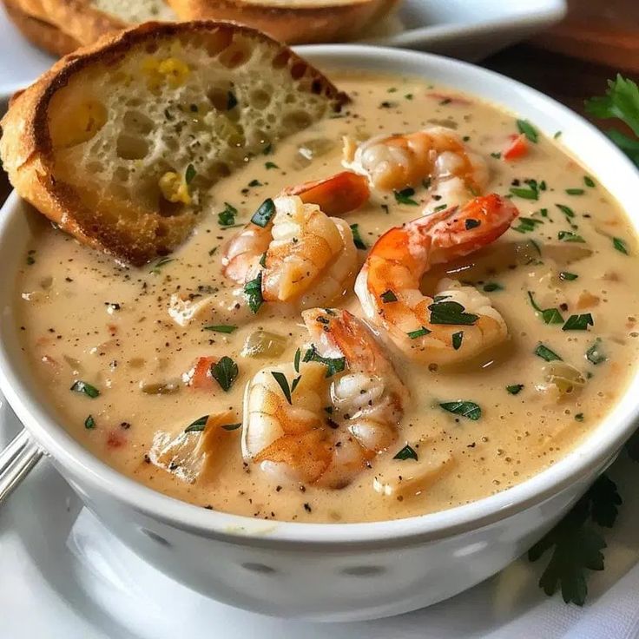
<question>will need to grip the shrimp with orange stripe seen at column 324, row 405, how wide is it
Use a full sentence.</question>
<answer>The width of the shrimp with orange stripe seen at column 324, row 405 is 0.040 m.</answer>
